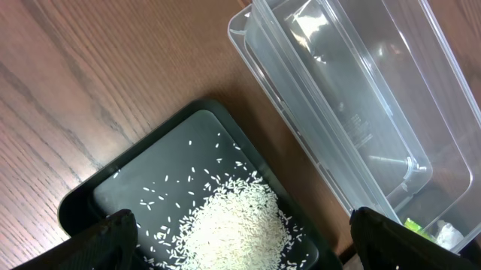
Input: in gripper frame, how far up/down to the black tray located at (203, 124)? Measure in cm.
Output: down: 4.2 centimetres
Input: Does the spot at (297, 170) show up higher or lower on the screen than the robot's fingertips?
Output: higher
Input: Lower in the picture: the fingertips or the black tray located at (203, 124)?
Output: the fingertips
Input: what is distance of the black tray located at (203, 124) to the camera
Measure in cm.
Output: 28.4 centimetres
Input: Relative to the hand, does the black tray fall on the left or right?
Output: left
